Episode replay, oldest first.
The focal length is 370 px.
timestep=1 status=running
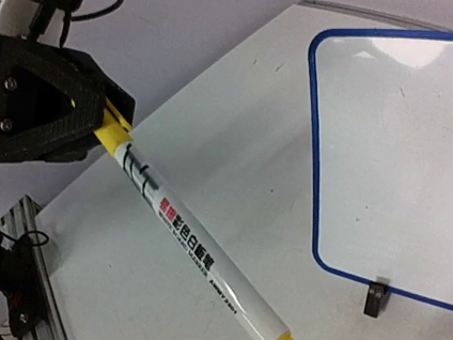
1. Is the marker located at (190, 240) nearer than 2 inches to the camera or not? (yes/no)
No
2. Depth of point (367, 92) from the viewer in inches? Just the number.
9.5
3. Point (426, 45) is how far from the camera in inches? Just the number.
8.0
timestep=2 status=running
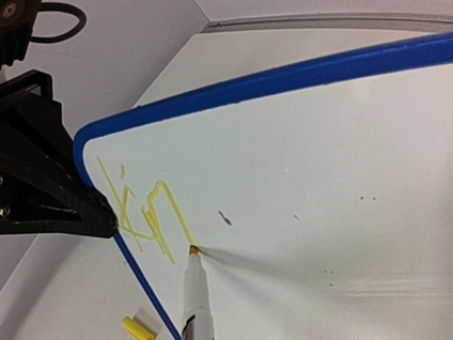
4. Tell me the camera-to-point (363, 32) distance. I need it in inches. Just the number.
16.2
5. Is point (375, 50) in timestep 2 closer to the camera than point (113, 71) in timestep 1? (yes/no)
Yes
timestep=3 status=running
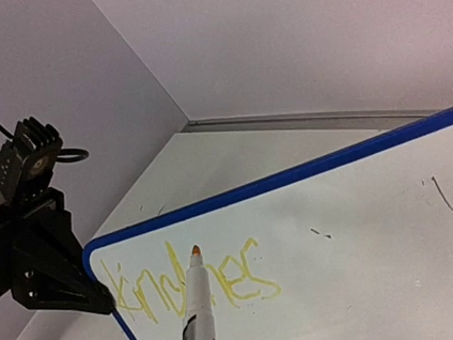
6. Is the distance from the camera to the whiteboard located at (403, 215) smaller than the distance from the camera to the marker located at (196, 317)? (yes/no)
No
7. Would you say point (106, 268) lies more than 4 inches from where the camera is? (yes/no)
Yes
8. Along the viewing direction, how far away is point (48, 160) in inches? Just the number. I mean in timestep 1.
7.5
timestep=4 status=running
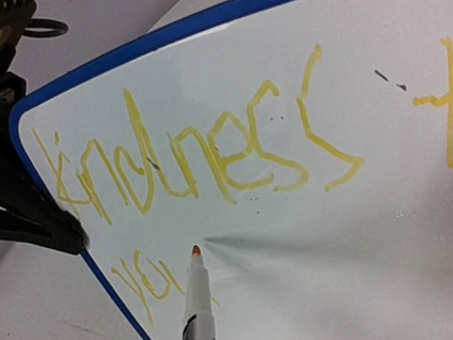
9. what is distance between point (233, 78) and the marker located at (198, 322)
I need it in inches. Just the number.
2.9
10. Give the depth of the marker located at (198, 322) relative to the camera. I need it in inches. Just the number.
4.2
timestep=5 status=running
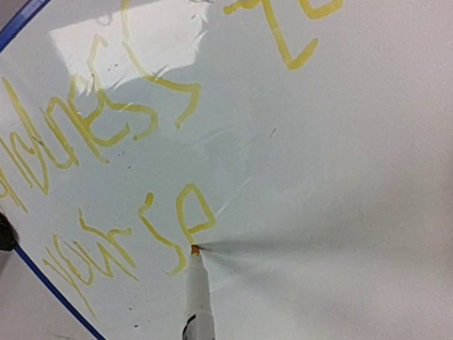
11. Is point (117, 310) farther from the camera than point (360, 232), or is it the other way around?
point (117, 310)
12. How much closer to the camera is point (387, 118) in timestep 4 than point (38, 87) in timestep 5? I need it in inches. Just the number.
1.1
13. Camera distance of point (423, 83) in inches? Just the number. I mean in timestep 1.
8.4
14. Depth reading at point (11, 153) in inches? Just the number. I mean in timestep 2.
5.9
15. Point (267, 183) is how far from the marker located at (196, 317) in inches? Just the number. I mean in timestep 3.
3.1
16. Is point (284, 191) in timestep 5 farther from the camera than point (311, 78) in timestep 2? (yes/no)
Yes
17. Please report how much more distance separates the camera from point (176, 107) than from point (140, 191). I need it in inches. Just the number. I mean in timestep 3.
5.1
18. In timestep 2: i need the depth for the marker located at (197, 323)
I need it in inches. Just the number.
4.0
